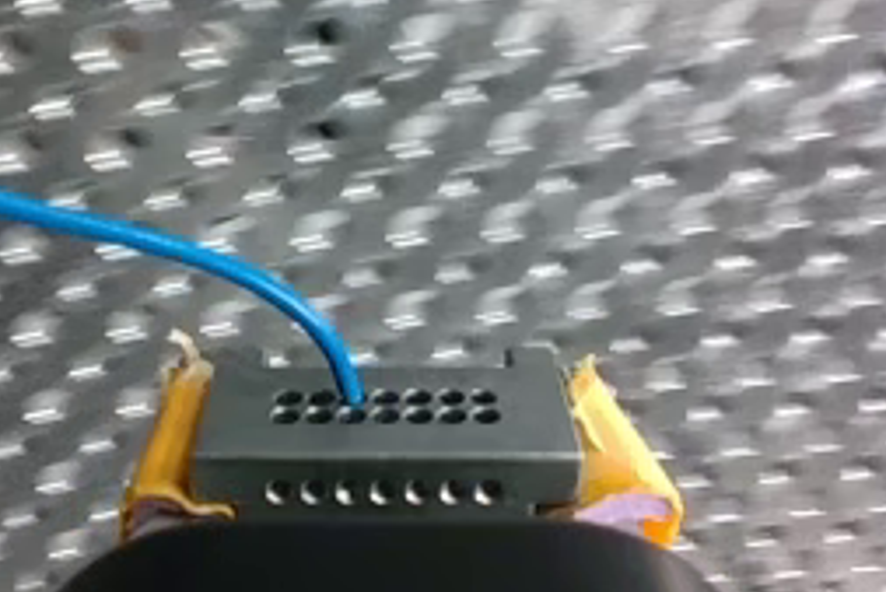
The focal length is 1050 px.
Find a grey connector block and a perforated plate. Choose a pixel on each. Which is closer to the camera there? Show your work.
Grey connector block: pixel (460, 446), depth ≈ 11.2 cm
Perforated plate: pixel (618, 82), depth ≈ 21.1 cm
Compare the depths: 11.2 < 21.1
Closer: grey connector block
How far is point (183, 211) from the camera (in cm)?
21.9
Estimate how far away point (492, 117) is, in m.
0.213
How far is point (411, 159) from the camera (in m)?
0.217
